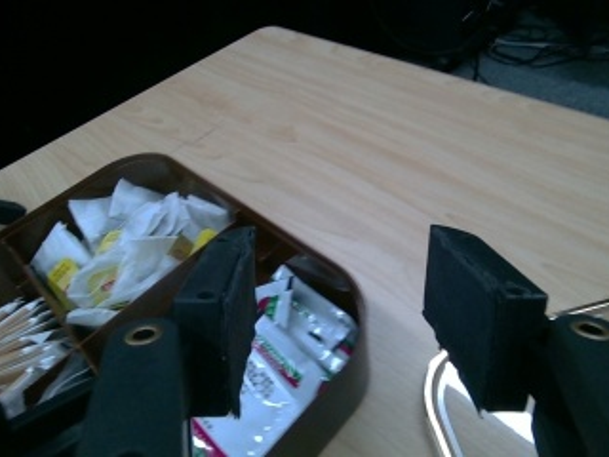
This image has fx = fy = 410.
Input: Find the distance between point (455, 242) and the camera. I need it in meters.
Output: Around 0.091m.
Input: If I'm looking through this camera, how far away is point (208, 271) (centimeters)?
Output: Depth: 8.2cm.
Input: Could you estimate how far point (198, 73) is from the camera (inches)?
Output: The depth is 21.6in.
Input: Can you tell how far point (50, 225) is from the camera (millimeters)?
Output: Around 310mm.
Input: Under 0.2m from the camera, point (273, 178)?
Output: No.
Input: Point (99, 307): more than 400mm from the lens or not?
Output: No.
